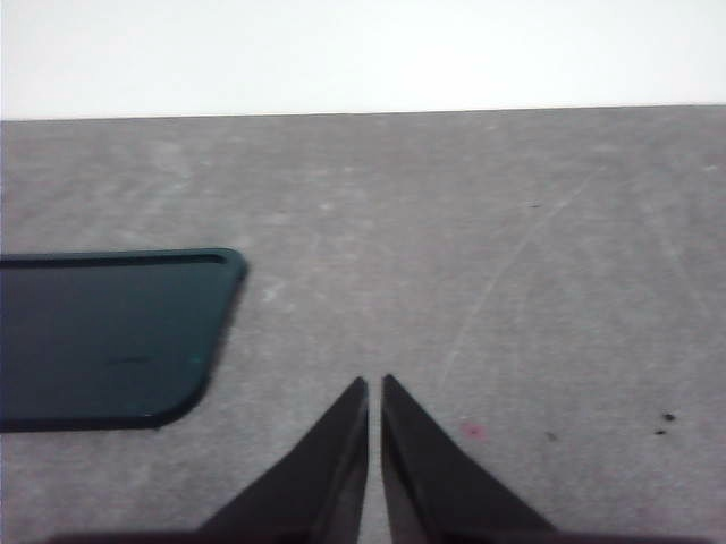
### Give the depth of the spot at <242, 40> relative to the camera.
64.8 cm

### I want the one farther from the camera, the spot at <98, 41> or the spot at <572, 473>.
the spot at <98, 41>

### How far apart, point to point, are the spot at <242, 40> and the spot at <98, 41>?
18.3 cm

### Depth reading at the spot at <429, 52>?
65.1 cm

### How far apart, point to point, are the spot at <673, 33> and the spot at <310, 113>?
46.7 cm

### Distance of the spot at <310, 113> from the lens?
69.4 cm

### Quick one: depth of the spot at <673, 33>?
63.3 cm

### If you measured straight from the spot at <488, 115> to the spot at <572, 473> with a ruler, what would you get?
53.5 cm

